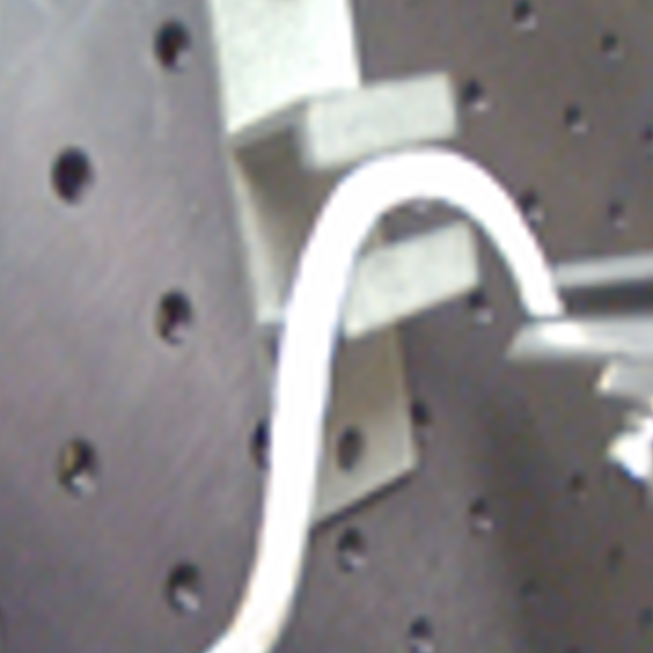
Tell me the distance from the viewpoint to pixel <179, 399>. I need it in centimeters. 12.8 cm
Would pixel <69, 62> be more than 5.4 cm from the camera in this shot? Yes
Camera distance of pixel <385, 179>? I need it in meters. 0.112 m
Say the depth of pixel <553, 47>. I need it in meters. 0.181 m
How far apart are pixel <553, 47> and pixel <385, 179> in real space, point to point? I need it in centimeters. 9.1 cm
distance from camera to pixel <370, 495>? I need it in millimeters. 151 mm
